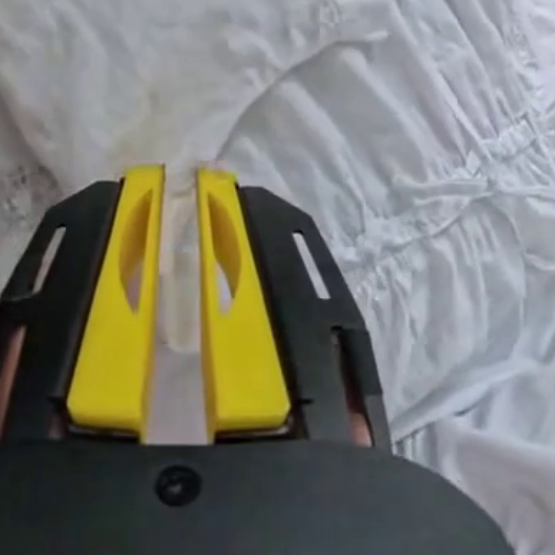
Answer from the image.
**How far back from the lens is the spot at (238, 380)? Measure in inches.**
Around 2.9 in

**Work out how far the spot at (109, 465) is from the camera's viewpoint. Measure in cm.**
Around 5.3 cm

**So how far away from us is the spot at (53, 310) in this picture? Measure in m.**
Around 0.073 m

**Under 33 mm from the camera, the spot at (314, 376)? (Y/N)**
N

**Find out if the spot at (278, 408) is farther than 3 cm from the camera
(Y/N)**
Y

